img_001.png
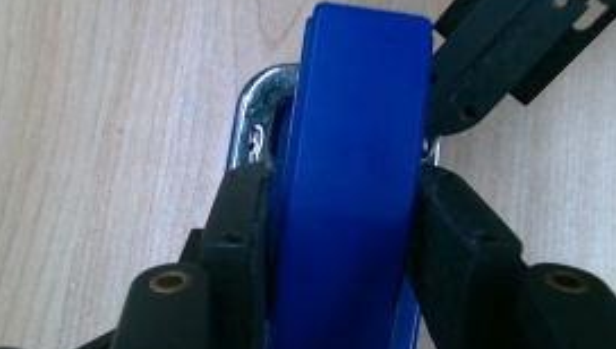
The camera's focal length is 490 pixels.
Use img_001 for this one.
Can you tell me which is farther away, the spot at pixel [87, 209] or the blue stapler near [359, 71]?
the spot at pixel [87, 209]
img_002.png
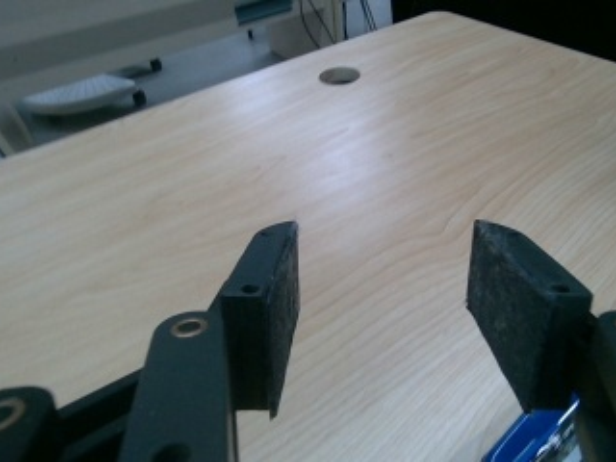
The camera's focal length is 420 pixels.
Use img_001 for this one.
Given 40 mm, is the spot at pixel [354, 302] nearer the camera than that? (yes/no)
no
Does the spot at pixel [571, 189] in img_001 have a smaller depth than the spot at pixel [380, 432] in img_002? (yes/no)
yes
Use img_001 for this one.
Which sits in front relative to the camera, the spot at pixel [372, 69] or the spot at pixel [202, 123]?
the spot at pixel [372, 69]
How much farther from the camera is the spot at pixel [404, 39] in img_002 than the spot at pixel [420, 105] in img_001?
472 mm
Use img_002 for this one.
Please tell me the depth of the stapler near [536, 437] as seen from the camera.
178 mm
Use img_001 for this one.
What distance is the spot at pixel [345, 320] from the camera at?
77 mm
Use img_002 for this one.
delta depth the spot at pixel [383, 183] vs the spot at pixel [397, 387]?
122 mm
